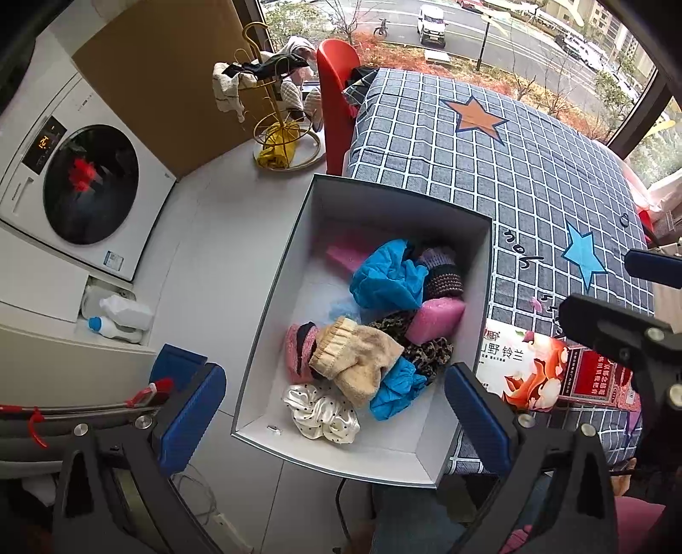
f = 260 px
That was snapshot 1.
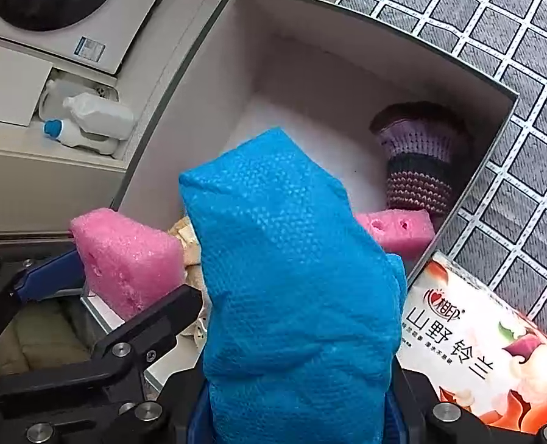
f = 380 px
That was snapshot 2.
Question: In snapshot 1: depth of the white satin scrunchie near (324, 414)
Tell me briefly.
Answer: Somewhere near 0.242 m.

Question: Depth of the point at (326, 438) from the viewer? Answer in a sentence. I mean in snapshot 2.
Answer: It's about 0.075 m away.

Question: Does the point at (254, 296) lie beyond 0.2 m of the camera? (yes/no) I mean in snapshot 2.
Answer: no

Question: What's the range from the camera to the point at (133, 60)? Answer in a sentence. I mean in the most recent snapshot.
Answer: It's roughly 1.224 m from the lens.

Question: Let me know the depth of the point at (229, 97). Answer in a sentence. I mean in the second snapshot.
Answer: It's about 0.307 m away.

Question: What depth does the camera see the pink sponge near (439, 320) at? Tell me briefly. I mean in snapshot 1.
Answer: 0.240 m, roughly.

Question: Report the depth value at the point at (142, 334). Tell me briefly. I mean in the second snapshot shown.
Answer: Close to 0.134 m.

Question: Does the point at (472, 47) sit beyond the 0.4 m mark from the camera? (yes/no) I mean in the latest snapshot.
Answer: no

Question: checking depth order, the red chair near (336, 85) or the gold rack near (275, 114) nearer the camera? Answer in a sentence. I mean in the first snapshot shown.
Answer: The red chair is in front.

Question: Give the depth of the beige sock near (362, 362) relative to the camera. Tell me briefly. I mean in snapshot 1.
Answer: Depth: 0.236 m.

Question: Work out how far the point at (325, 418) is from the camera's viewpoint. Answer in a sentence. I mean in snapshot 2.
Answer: I'd estimate 0.074 m.

